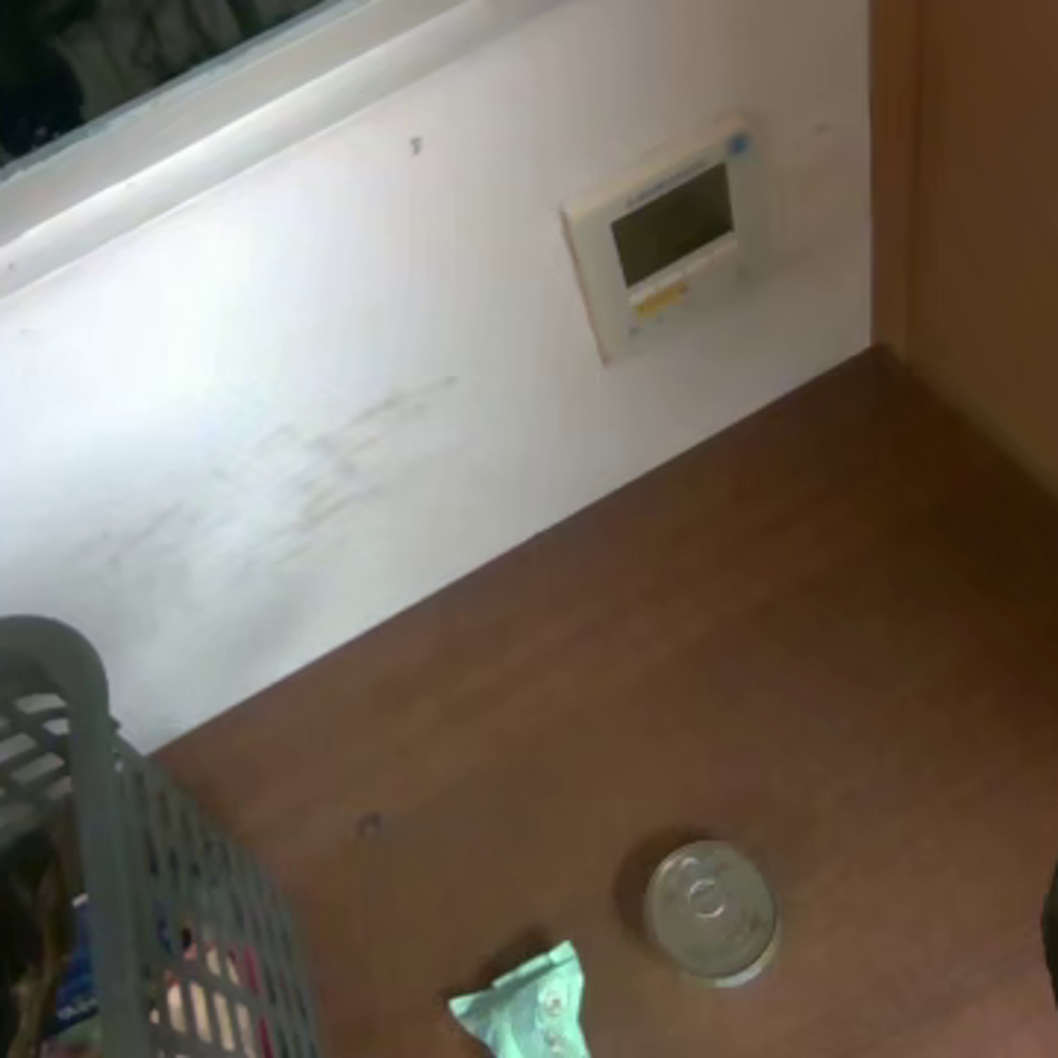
**Question:** I'm curious how wide the can at (712,924) is. Give it in centimeters. Use a full sentence.
**Answer:** Edge to edge, the can at (712,924) spans 7.7 cm.

**Question:** At what distance from the camera does the can at (712,924) appear, in centimeters? Use a full sentence.
**Answer:** The distance from the camera to the can at (712,924) is 53.0 cm.

